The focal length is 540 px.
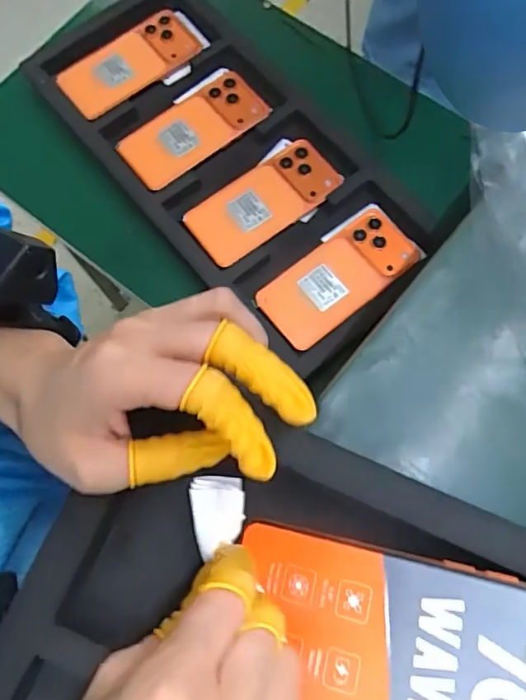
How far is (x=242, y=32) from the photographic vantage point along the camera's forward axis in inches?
24.16

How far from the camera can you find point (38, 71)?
59.0 cm

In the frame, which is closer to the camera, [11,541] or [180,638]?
[180,638]

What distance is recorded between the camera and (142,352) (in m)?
0.218

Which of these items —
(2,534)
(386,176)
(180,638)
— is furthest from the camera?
(386,176)

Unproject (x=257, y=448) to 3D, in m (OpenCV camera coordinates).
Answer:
(-0.002, 0.039, 0.215)

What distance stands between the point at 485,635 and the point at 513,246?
20.0 centimetres

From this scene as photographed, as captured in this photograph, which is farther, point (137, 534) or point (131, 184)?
point (131, 184)

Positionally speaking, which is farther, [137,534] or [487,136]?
[487,136]

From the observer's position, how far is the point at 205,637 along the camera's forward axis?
7.31 inches

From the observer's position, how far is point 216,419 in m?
0.210

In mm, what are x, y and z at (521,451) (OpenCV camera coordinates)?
(136, 54, 283)

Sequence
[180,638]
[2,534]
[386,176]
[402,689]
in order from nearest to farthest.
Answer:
1. [180,638]
2. [402,689]
3. [2,534]
4. [386,176]

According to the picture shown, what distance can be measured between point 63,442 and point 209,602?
0.089 m

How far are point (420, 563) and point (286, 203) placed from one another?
0.415 m

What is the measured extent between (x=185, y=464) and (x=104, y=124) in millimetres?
477

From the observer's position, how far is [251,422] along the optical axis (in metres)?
0.214

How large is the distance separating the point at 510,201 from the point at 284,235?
27.7cm

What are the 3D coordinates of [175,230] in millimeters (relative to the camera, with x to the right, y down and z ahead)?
(-91, -125, 558)

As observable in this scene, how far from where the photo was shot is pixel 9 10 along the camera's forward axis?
56.96 inches

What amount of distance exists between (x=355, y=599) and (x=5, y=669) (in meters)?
0.153

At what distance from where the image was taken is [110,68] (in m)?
0.609

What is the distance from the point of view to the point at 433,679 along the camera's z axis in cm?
21.6
